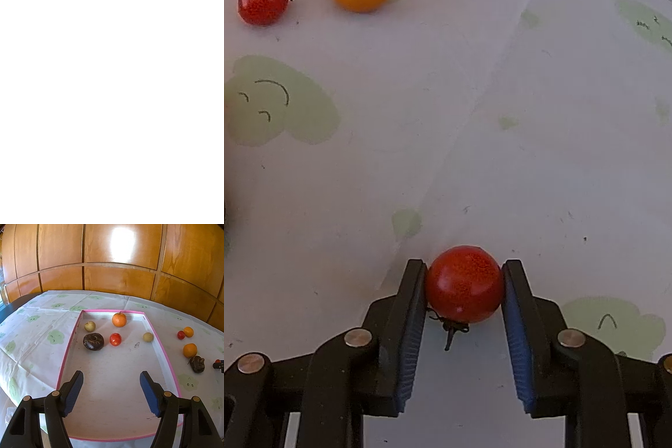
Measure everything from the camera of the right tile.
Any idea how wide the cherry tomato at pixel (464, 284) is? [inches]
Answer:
1.0
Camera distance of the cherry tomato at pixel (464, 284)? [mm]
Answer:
104
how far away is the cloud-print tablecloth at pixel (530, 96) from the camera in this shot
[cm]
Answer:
16.4
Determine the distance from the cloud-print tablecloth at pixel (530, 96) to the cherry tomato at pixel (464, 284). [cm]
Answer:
9.8
